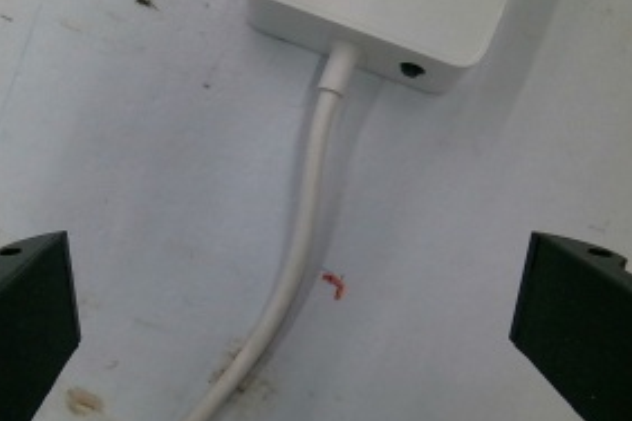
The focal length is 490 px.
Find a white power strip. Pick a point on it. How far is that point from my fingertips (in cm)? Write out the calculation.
Where the fingertips would meet: at (295, 274), depth ~ 11.2 cm
White power strip: at (420, 21), depth ~ 15.8 cm
Ahead = object depth - fingertip depth = 15.8 - 11.2 = 4.6 cm
Right of the fingertips ~ 4.6 cm
Down from the fingertips ~ -8.0 cm
Total distance = sqrt(ahead**2 + right**2 + down**2) = sqrt(4.6**2 + 4.6**2 + (-8.0)**2) = 10.3 cm
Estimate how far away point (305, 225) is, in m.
0.18
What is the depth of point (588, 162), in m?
0.18
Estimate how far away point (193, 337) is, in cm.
19.2
